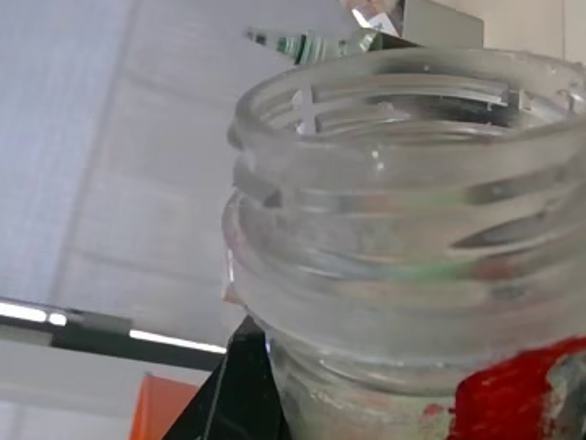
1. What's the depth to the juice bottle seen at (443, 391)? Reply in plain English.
Close to 5.5 cm.
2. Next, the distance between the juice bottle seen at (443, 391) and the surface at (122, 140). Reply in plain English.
Just about 67.8 cm.
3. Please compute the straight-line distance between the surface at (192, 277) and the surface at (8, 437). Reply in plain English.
Straight line: 22.1 cm.
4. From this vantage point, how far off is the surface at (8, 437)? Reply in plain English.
57.4 cm or so.
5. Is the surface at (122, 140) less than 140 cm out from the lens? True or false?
true
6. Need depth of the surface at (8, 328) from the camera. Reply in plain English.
Around 63.5 cm.
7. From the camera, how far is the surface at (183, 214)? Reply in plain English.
It's about 69.2 cm away.
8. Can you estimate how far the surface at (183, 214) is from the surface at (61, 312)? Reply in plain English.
It comes to 15.4 cm.
